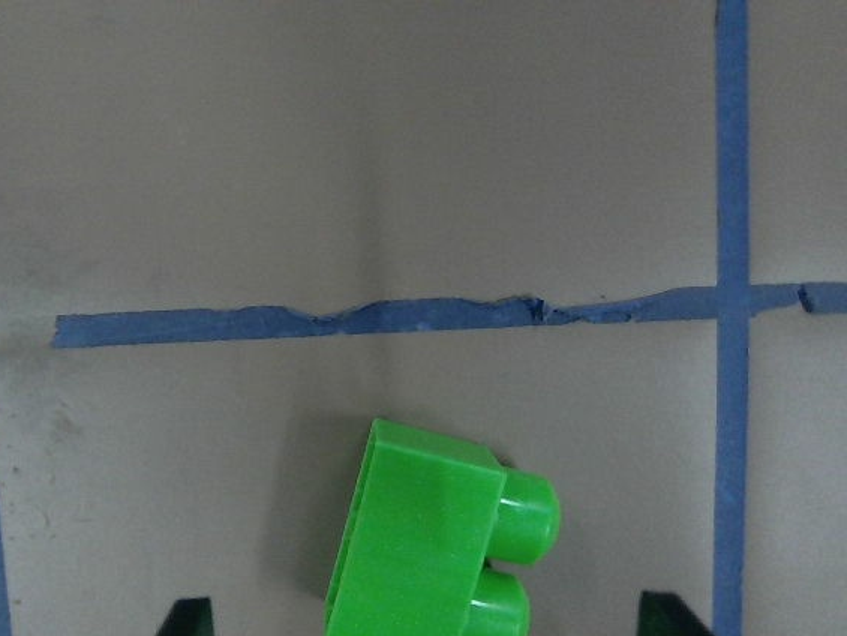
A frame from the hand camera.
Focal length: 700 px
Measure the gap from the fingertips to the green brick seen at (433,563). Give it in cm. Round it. 3cm
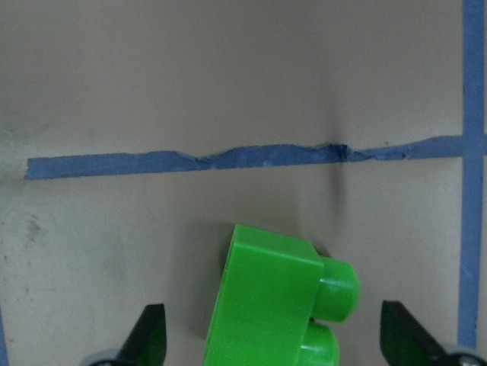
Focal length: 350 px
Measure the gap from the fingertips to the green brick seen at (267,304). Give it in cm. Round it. 2cm
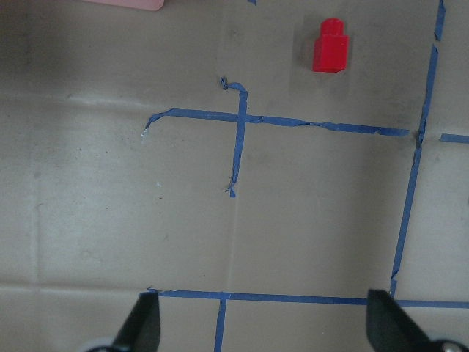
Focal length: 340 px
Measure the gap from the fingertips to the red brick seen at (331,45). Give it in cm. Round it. 32cm
